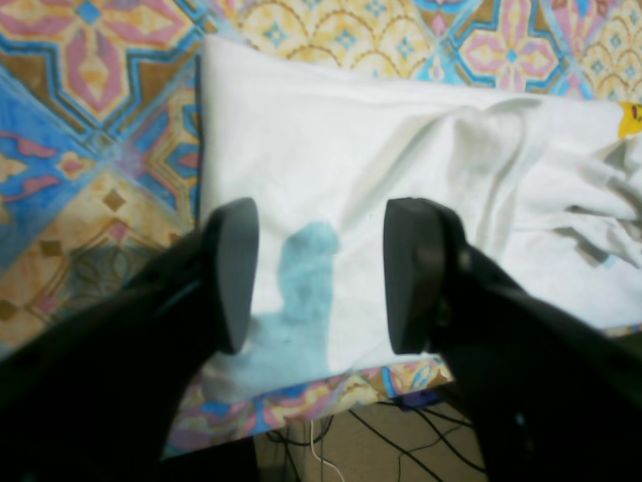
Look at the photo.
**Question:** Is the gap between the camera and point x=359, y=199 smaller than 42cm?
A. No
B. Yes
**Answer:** B. Yes

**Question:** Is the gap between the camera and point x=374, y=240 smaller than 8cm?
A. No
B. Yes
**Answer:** A. No

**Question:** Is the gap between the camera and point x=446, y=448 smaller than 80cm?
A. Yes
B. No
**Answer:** B. No

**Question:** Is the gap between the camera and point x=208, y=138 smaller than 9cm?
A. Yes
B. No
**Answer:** B. No

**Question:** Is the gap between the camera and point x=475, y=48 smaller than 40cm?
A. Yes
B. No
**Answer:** A. Yes

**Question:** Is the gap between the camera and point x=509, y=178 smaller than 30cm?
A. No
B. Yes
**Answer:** B. Yes

